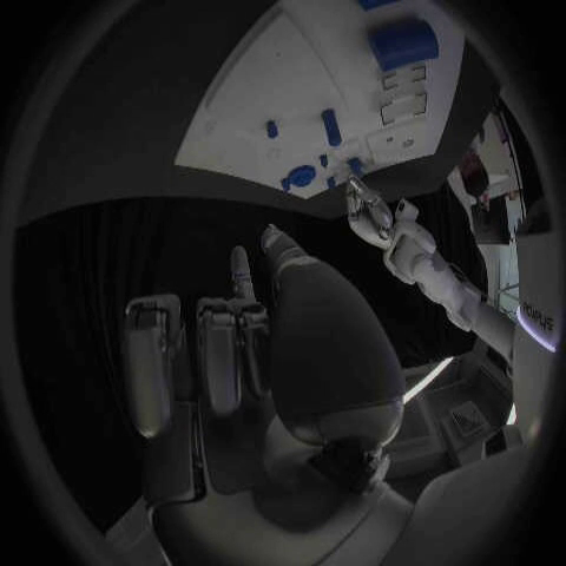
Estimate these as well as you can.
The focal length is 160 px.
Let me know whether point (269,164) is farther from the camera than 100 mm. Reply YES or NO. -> YES
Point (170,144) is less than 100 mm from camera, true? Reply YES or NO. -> NO
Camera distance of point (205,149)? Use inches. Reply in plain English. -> Seen from the camera, point (205,149) lies at a depth of 7.3 in.
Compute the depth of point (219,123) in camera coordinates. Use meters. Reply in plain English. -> In this image, the depth of point (219,123) is roughly 0.150 m.
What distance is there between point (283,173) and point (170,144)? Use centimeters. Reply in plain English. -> The distance from point (283,173) to point (170,144) is 23.1 cm.
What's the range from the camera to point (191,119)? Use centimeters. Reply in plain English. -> The camera is separated from point (191,119) by 13.6 cm.
